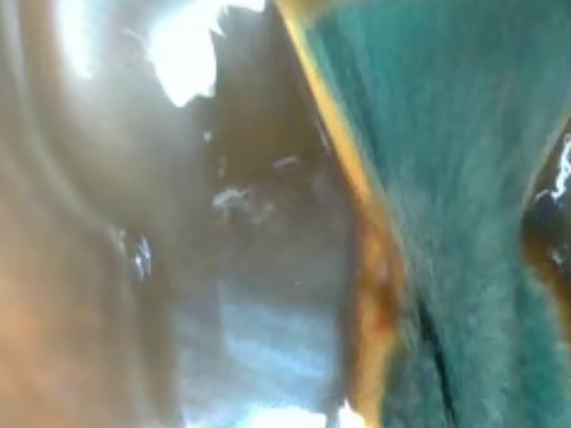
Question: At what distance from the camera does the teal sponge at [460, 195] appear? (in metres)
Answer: 0.144 meters

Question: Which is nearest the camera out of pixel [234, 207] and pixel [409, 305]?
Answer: pixel [409, 305]

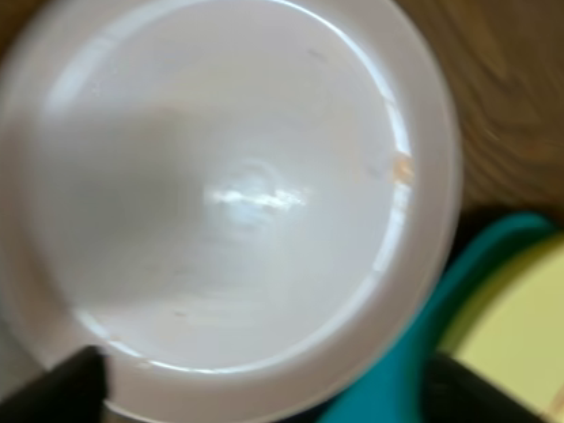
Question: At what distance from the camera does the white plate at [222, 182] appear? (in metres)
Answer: 0.183 meters

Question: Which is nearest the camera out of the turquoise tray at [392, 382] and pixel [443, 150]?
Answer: pixel [443, 150]

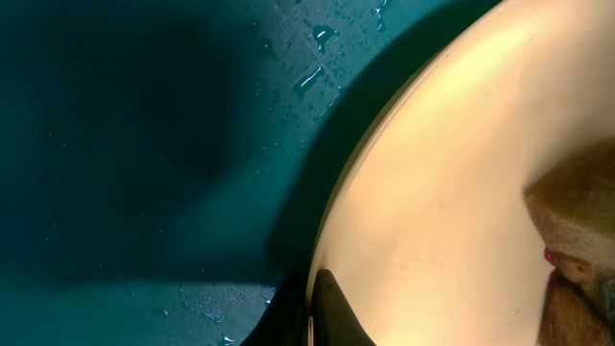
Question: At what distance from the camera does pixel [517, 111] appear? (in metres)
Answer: 0.098 meters

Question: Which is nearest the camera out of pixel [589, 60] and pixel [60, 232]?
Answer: pixel [60, 232]

